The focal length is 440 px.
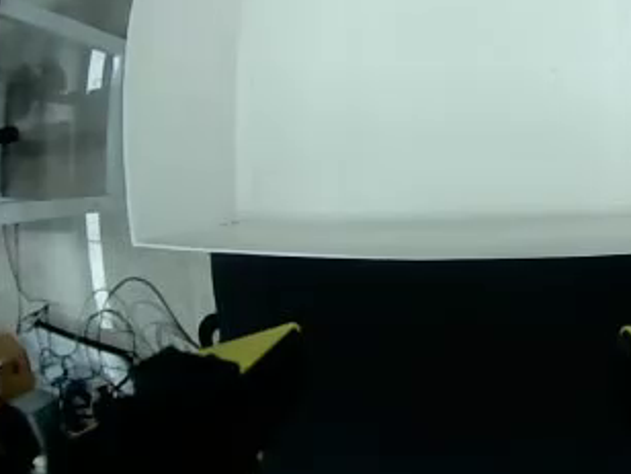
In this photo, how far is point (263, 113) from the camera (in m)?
0.38

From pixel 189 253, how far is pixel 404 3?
1213 millimetres

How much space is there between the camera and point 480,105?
31.5cm

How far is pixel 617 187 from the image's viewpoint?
0.939ft

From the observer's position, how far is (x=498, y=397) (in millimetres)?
349

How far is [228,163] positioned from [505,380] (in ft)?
1.03

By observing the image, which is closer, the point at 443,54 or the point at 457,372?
the point at 443,54

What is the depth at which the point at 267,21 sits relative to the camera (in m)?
0.37

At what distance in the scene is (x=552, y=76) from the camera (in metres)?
0.29

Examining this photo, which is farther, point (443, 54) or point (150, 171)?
point (443, 54)

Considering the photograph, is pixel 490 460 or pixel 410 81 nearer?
pixel 410 81

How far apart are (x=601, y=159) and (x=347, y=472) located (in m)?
0.40

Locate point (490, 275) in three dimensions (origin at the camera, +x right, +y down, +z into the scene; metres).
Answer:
(0.143, 0.034, 0.335)

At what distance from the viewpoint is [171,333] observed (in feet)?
4.86

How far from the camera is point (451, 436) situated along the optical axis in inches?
14.57

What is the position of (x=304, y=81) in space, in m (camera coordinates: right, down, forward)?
(-0.014, -0.133, 0.361)

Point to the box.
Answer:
(181, 70)

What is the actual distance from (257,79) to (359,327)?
0.786ft
